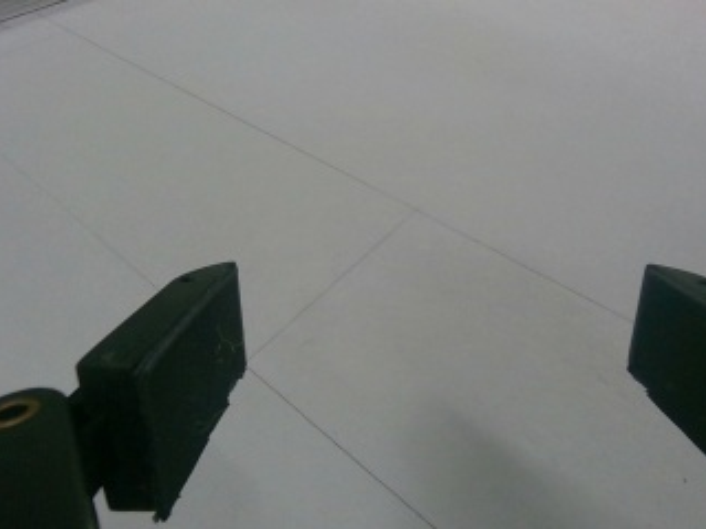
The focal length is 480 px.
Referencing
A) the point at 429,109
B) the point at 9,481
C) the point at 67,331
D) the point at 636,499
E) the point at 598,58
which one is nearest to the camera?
the point at 9,481

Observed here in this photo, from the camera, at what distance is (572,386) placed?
0.14 m

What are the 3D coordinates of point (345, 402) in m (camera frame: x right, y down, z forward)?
(-0.002, 0.043, 0.149)

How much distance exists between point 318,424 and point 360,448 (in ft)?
0.05

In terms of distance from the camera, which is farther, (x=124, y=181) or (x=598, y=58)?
(x=598, y=58)

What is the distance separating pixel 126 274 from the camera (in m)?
0.19

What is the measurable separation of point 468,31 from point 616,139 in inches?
5.32

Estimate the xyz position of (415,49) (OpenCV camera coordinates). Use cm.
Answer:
(4.0, -13.5, 29.7)

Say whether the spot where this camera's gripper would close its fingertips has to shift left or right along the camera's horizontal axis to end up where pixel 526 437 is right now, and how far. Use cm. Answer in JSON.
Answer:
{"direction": "right", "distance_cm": 3.3}

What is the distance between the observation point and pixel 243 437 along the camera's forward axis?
5.69 inches

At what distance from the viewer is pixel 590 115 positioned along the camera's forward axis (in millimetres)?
237

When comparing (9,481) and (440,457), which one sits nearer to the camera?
(9,481)

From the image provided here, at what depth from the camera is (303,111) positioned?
0.26 meters

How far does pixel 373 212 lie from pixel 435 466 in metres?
0.11

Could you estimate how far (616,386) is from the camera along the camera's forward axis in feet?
0.47

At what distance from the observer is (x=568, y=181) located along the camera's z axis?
0.21 metres

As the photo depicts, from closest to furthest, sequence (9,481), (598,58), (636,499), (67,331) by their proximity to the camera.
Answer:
(9,481) → (636,499) → (67,331) → (598,58)

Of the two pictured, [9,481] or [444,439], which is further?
[444,439]

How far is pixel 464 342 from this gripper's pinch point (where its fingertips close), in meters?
0.06

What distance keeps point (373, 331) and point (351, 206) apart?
6.5 cm

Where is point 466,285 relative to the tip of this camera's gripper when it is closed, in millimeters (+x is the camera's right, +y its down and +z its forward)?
(24, 1, 63)

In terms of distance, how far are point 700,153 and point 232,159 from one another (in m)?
0.22

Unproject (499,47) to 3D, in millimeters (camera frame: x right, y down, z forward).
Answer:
(92, -136, 291)

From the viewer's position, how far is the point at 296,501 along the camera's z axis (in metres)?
0.13

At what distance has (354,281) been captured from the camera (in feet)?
0.59

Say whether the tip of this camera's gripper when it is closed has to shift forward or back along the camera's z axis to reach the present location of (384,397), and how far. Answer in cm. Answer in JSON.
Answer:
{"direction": "forward", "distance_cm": 3.7}

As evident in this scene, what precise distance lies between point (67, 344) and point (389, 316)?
0.11 meters
